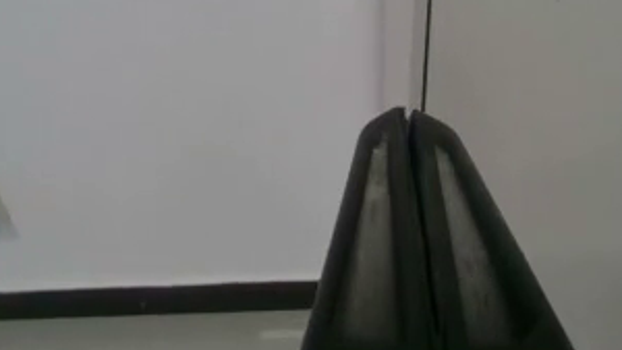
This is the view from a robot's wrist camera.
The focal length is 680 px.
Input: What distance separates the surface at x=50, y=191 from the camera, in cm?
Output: 97.0 centimetres.
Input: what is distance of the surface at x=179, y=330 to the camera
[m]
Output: 1.124 metres.
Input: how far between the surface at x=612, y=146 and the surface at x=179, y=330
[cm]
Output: 79.5 centimetres.
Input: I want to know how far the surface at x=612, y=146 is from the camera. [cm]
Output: 53.8 centimetres.
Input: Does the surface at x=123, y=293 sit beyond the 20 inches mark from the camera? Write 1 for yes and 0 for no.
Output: 1
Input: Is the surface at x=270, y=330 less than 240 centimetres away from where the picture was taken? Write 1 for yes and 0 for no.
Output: 1
